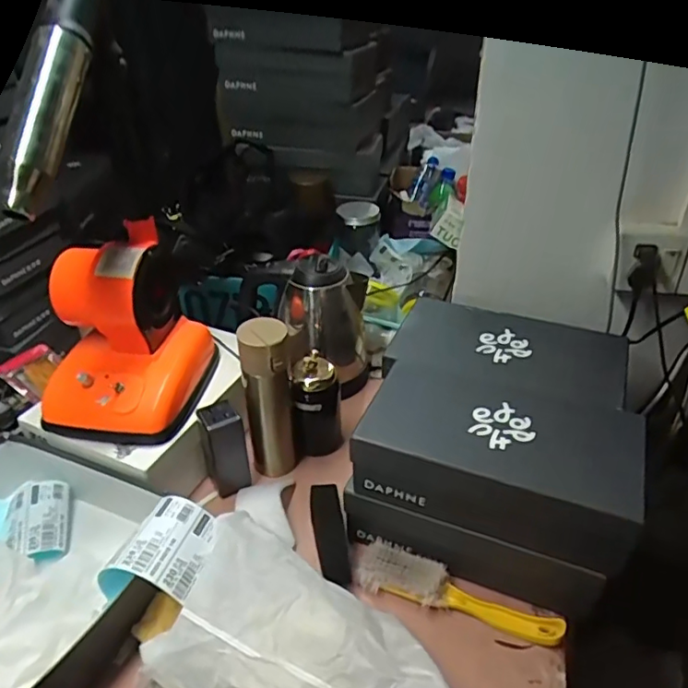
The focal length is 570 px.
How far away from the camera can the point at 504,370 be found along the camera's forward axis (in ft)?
2.400

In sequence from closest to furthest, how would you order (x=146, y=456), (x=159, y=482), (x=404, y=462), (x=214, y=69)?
(x=404, y=462), (x=146, y=456), (x=159, y=482), (x=214, y=69)

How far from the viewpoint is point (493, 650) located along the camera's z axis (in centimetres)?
62.7

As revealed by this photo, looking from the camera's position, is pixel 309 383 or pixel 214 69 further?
pixel 214 69

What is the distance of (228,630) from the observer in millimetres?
558

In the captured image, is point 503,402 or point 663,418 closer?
point 503,402

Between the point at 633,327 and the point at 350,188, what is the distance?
62.5 cm

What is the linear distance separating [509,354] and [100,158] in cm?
92.6

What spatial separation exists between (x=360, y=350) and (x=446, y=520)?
0.398 meters

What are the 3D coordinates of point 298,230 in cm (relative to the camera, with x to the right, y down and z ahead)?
(-9.0, -22.4, 112.4)

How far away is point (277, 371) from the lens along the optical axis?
2.326 feet

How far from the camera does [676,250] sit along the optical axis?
770mm

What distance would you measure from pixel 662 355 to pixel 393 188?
663 millimetres

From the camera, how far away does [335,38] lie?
99.5 cm

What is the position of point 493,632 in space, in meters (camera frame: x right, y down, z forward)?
(0.168, 0.323, 0.640)

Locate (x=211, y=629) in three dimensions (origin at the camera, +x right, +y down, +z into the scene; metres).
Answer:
(-0.128, 0.275, 0.550)

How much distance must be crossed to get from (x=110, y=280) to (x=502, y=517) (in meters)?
0.530

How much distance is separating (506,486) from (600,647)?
92.0 cm

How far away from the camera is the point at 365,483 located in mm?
661

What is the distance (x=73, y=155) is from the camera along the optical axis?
1311mm

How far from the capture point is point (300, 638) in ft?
1.822

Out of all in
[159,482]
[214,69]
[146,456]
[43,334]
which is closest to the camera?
[146,456]

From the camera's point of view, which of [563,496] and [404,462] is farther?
[404,462]
